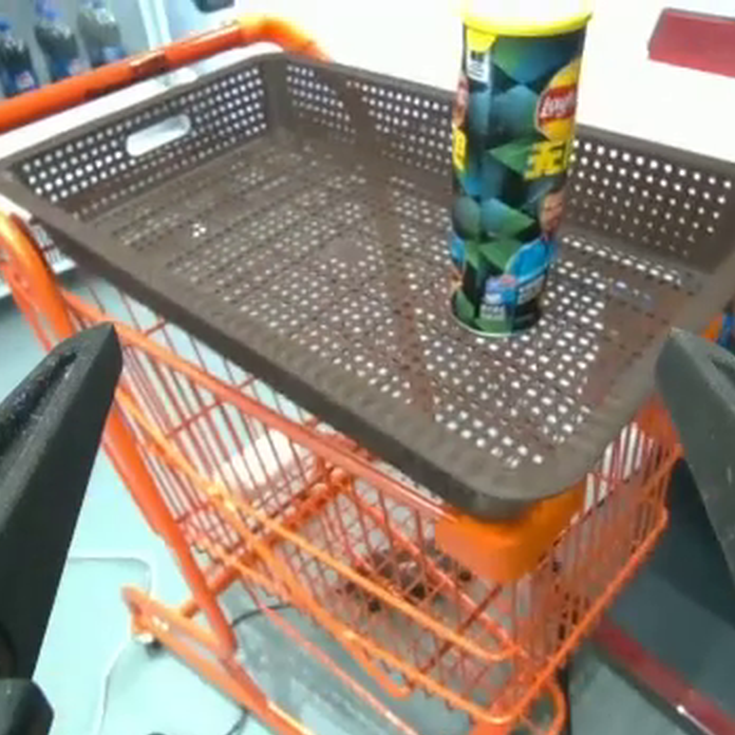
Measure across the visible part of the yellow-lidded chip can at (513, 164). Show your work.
Physical size ≈ 6.8 cm
Edge pixels: (452, 158), (566, 170)
Apparent size = sqrt((566 - 452)^2 + (170 - 158)^2) = 115 px
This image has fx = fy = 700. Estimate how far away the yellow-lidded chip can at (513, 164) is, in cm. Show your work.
Distance = focal length * physical size / apparent size = 700 * 6.8 / 115 = 41.4 cm
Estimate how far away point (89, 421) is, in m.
0.111
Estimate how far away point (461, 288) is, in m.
0.497
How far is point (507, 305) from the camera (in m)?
0.486
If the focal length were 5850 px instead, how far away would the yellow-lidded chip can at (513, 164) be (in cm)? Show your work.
Distance = focal length * physical size / apparent size = 5850 * 6.8 / 115 = 345.9 cm
